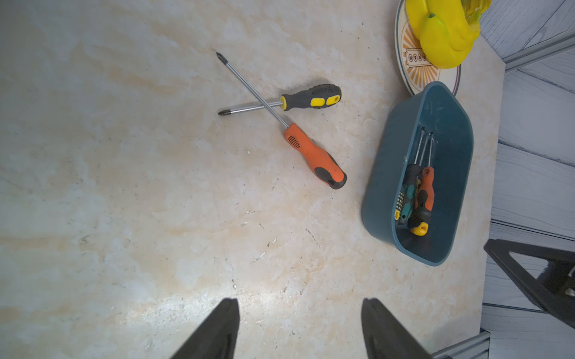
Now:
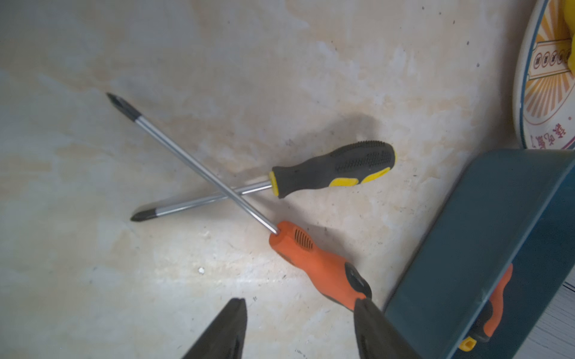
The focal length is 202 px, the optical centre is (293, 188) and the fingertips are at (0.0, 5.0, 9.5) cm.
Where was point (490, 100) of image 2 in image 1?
[392, 77]
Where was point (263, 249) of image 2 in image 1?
[280, 145]
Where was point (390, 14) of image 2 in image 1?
[326, 33]
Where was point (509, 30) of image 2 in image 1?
[389, 42]
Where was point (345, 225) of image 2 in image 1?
[324, 139]
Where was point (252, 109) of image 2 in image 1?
[269, 69]
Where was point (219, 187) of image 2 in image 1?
[259, 99]
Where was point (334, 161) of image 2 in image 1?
[311, 89]
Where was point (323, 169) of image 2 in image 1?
[306, 93]
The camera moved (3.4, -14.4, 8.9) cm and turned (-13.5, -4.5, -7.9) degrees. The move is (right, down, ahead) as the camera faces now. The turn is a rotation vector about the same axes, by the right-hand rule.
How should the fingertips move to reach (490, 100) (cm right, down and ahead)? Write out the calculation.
Match in image 1: (392, 77)
Lens distortion: small, but non-square pixels can throw off triangulation
Depth by eye ≈ 18.6 cm
Right of the camera ≈ 18.2 cm
Down from the camera ≈ -7.7 cm
From the fingertips = (right, down, depth) - fingertips = (18.2, -7.7, 18.6) - (0.0, 5.0, 9.5) = (18.2, -12.7, 9.1) cm
Between the fingers? no
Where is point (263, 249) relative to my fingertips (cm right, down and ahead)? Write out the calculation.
Match in image 1: (280, 145)
Lens distortion: small
With the camera's turn undone = (280, 145) rotated by (13.5, 4.5, 7.9) degrees = (305, 91)
Parallax in y = 91 - 249 = -158 px
Pixels from centre = 91 - 188 = -97 px
Depth = (focal length · move down - pixels from centre · move ahead) / parallax = (202 · (-14.4) - (-97) · 8.9) / (-158) = (-2908.8 - (-863.3)) / (-158) = -2045.5 / (-158) = 12.9 cm
Right of the camera ≈ -1.9 cm
Down from the camera ≈ 3.7 cm
From the fingertips = (right, down, depth) - fingertips = (-1.9, 3.7, 12.9) - (0.0, 5.0, 9.5) = (-1.9, -1.3, 3.4) cm
Between the fingers? no
